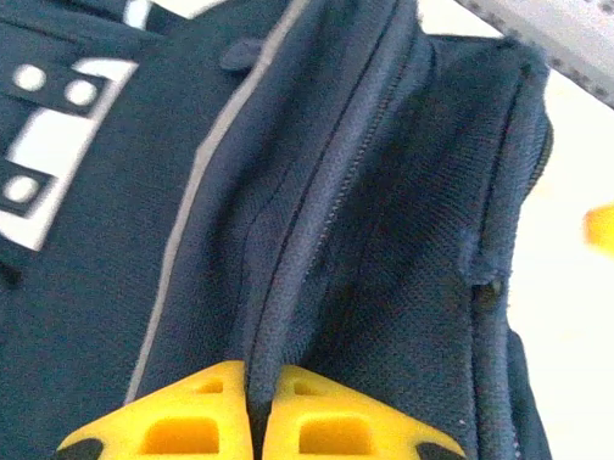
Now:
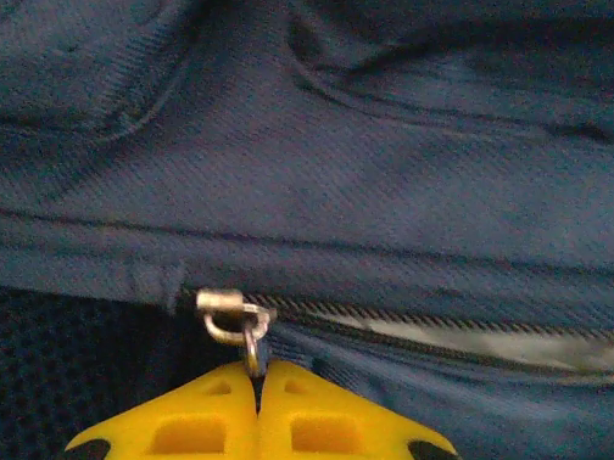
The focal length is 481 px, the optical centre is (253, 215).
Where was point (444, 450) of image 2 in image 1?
on the gripper
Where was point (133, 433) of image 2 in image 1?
on the gripper
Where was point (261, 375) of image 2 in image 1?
on the gripper
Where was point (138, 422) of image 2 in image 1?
on the gripper
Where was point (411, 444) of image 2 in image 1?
on the gripper
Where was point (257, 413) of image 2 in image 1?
on the gripper
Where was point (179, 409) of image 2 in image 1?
on the gripper
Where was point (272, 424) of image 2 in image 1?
on the gripper
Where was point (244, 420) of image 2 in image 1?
on the gripper
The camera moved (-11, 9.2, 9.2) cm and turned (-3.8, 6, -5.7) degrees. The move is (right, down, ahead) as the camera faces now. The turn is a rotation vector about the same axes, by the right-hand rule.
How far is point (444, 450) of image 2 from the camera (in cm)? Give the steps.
Same point in image 1: it moves with the camera, so can't triangulate
Depth by eye ~ 6.2 cm
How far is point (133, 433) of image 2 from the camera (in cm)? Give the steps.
Same point in image 1: it moves with the camera, so can't triangulate
Depth by eye ~ 6.6 cm
